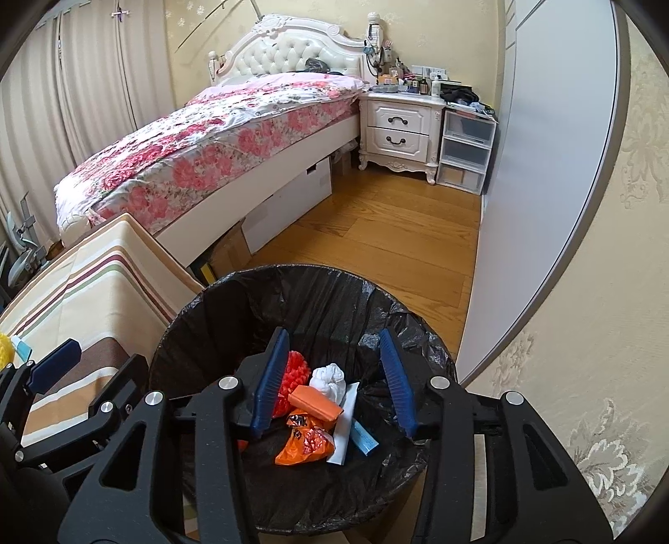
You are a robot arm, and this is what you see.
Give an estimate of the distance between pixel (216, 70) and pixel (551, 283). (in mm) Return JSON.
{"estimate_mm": 3149}
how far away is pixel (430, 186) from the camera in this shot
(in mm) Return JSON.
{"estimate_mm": 1521}
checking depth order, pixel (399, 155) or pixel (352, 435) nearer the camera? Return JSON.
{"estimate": "pixel (352, 435)"}
